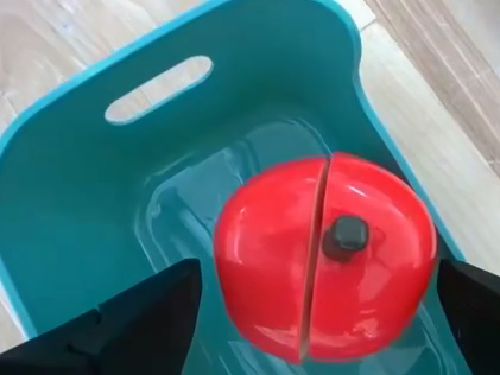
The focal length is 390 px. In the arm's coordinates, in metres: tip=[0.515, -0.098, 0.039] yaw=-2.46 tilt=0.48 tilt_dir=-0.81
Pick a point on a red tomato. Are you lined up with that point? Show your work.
Red tomato: pixel (320, 274)
Going straight down, the gripper lands at: (323, 279)
Offset right in the picture ≈ -0.002 m
Offset up in the picture ≈ 0.002 m
Picture right, in the arm's axes = (cos(yaw), sin(yaw)) = (cos(-2.46), sin(-2.46)) = (-0.777, -0.630)
Picture up, in the arm's axes = (-sin(yaw), cos(yaw)) = (0.630, -0.777)
Move = offset right × picture right + offset up × picture up = -0.002 × (-0.777, -0.630) + 0.002 × (0.630, -0.777) = (0.003, 0.000) m
Target = tip + move = (0.515, -0.098) + (0.003, 0.000) = (0.518, -0.098) m
Length of the move = √(0.003² + 0.000²) = 0.003 m
Lined up (within 0.02 m)? 0.003 < 0.02, so yes
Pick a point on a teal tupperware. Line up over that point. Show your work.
Teal tupperware: pixel (61, 198)
Going straight down, the gripper lands at: (323, 279)
Offset right in the picture ≈ -0.076 m
Offset up in the picture ≈ 0.023 m
Picture right, in the arm's axes = (cos(yaw), sin(yaw)) = (cos(-2.46), sin(-2.46)) = (-0.777, -0.630)
Picture up, in the arm's axes = (-sin(yaw), cos(yaw)) = (0.630, -0.777)
Move = offset right × picture right + offset up × picture up = -0.076 × (-0.777, -0.630) + 0.023 × (0.630, -0.777) = (0.074, 0.030) m
Target = tip + move = (0.515, -0.098) + (0.074, 0.030) = (0.589, -0.068) m
Length of the move = √(0.074² + 0.030²) = 0.080 m
Lined up already (within 0.02 m)? 0.080 ≥ 0.02, so no
